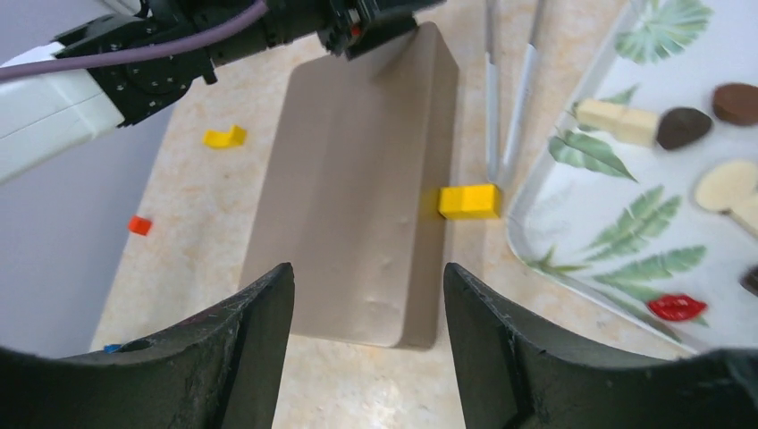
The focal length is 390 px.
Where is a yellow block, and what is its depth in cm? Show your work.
Pixel: (467, 201)
Opposite edges: (439, 202), (499, 201)
Apparent size = sqrt((499 - 439)^2 + (202 - 201)^2) = 60 px
Actual size: about 5.5 cm
Distance from the camera = focal length * actual size / apparent size = 390 * 5.5 / 60 = 35.8 cm
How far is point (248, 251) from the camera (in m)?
0.416
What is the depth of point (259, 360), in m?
0.102
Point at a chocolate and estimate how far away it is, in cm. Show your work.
Pixel: (686, 124)
Opposite edges: (673, 108), (691, 143)
Apparent size = sqrt((691 - 673)^2 + (143 - 108)^2) = 39 px
Actual size: about 2.8 cm
Distance from the camera = focal length * actual size / apparent size = 390 * 2.8 / 39 = 28.0 cm
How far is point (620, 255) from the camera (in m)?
0.292
